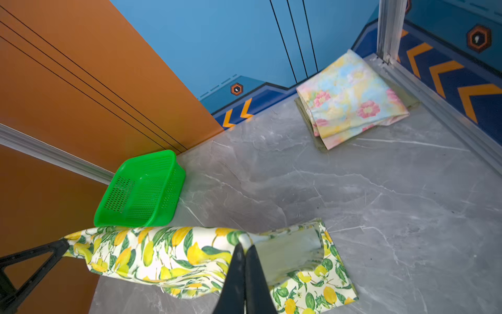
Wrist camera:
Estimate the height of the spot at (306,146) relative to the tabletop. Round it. Its height is 0 centimeters.
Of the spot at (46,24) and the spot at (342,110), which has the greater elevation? It's the spot at (46,24).
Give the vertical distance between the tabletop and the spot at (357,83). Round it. Its height is 6 centimeters.
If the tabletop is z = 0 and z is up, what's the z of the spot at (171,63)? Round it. It's 28 centimeters up.
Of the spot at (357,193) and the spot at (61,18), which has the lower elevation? The spot at (357,193) is lower.
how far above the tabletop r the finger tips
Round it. I'd estimate 34 centimeters.
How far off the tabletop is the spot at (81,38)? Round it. Its height is 44 centimeters.
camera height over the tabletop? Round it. It's 43 centimeters up.
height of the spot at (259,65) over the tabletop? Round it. It's 14 centimeters up.
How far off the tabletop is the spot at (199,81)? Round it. It's 20 centimeters up.
